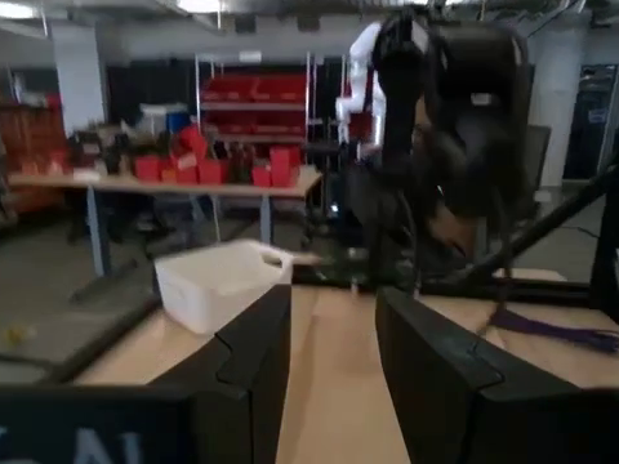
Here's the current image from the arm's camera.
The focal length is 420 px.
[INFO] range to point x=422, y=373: 0.08m
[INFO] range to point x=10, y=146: 4.02m
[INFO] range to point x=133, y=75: 4.86m
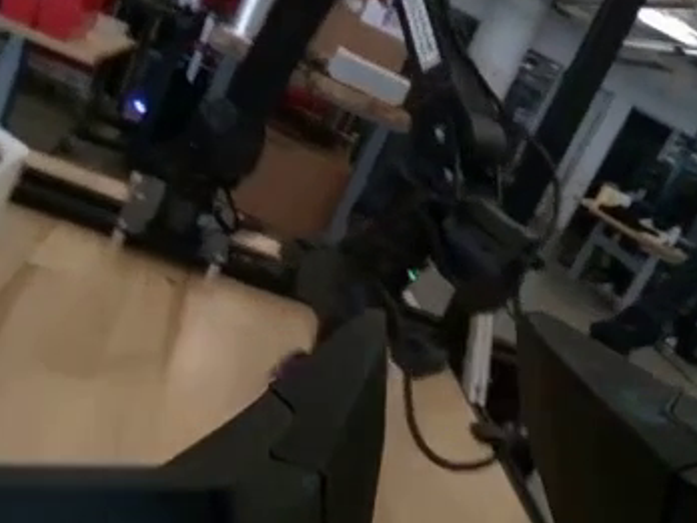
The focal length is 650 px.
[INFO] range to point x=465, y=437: 0.67m
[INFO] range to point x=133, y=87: 3.39m
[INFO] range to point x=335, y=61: 2.29m
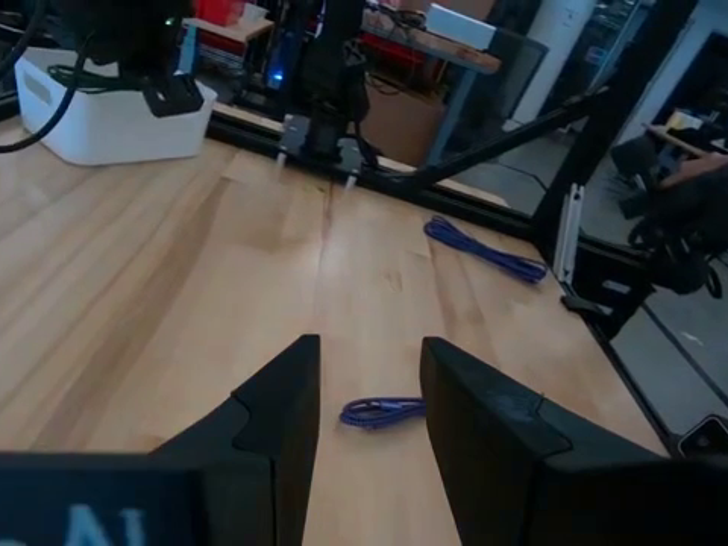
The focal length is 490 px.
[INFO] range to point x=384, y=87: 2.29m
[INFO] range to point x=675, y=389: 2.40m
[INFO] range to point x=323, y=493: 0.30m
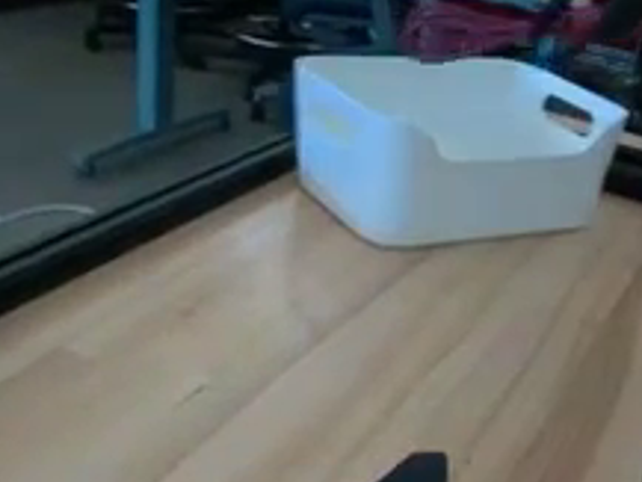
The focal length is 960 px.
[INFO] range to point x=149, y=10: 3.30m
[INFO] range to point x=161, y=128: 3.45m
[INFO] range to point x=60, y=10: 4.90m
